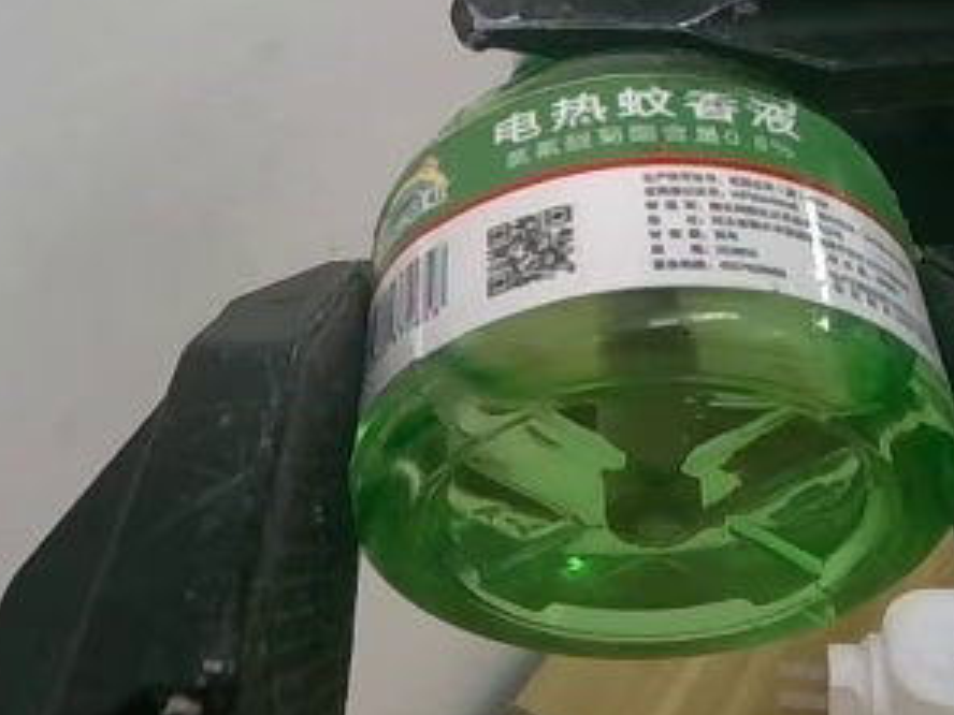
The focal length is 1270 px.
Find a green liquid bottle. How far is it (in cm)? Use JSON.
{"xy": [649, 388], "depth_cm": 7.6}
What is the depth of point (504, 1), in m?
0.10
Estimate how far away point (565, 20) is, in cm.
9.5
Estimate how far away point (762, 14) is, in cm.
9.7
